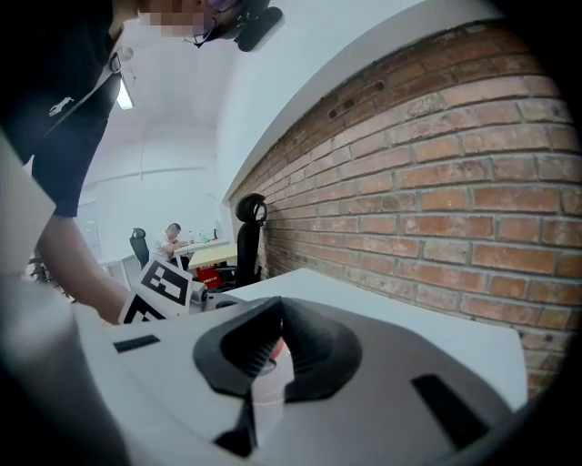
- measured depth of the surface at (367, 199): 14.2 in
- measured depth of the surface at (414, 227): 10.4 in
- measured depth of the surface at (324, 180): 19.3 in
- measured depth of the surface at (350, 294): 15.4 in
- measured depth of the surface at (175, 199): 74.3 in
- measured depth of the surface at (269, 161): 32.1 in
